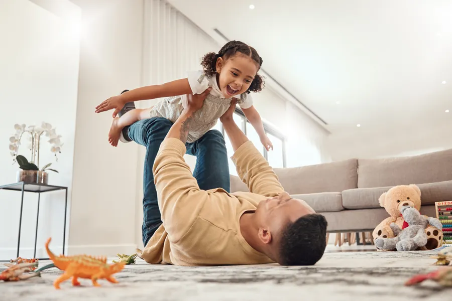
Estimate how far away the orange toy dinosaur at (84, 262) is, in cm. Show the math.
Edges: (45, 242), (123, 267)
True span ≈ 13.8 cm
Span in pixels = √((123 − 45)² + (267 − 242)²) = 82 px
Focal length ≈ 370 px
Distance from the camera = focal length × true span / span in pixels = 370 × 13.8 / 82 = 62.3 cm
